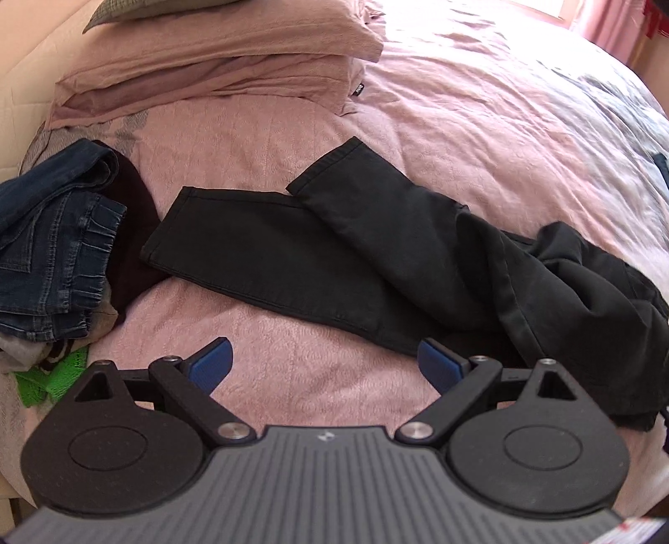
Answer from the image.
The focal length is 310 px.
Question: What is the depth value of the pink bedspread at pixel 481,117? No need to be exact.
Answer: Its depth is about 438 millimeters.

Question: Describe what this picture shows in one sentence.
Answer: A robot gripper is held over a bed with a pink cover, where a pair of black pants is spread out beside a pile of folded clothes and stacked pillows.

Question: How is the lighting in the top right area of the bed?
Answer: It is very bright there, with light that looks like it comes from a window.

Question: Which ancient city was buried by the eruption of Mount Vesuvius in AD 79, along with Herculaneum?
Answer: Pompeii

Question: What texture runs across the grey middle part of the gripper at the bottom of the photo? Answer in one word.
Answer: Ridged

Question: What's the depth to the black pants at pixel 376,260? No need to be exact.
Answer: Roughly 341 millimeters from the viewpoint.

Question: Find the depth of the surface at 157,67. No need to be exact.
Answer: Approximately 429 millimeters.

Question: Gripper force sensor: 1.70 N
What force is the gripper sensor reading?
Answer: The gripper force sensor reads 1.70 N.

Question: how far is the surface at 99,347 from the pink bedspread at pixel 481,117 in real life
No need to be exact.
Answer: They're about 660 millimeters apart.

